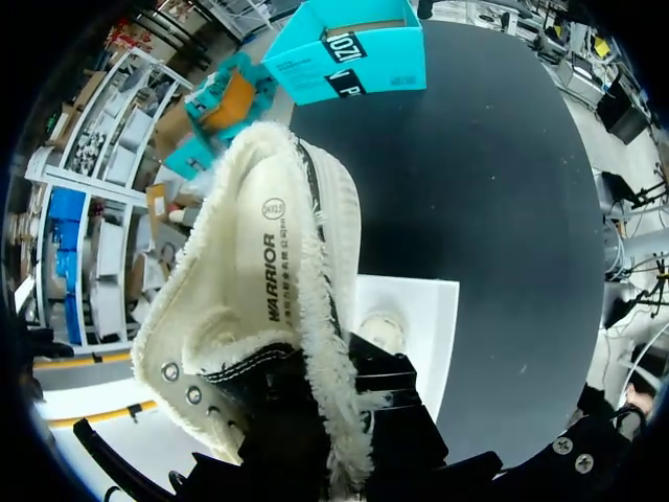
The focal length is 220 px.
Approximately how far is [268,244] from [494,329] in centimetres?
33.4

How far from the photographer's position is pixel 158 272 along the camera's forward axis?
133.8 centimetres

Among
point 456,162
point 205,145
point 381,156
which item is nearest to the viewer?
point 456,162

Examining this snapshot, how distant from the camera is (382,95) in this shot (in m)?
0.36

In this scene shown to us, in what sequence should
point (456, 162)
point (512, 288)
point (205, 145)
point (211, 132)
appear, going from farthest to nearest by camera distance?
point (211, 132) → point (205, 145) → point (456, 162) → point (512, 288)

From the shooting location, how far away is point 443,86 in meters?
0.32

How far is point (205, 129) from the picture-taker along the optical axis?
1.17m

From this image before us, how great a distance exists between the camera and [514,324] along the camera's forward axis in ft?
0.83

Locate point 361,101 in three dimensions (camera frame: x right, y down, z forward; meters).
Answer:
(0.042, -0.316, 0.369)

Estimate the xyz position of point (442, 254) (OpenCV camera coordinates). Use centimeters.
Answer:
(15.1, -0.4, 30.3)

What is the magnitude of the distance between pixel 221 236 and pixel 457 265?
0.995 feet

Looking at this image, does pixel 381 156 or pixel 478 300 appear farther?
pixel 381 156

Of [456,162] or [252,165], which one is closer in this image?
[252,165]

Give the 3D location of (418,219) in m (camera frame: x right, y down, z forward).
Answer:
(0.119, -0.058, 0.319)

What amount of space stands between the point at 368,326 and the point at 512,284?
233mm

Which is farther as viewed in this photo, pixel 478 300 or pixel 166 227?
pixel 166 227

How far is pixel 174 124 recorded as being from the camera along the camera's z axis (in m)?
0.98

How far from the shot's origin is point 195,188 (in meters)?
1.29

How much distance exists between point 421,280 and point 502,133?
0.32 meters

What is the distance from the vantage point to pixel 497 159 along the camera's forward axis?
0.28m

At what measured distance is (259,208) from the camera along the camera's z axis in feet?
0.35

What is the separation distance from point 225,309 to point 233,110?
1532 mm

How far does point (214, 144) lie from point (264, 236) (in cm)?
166.6
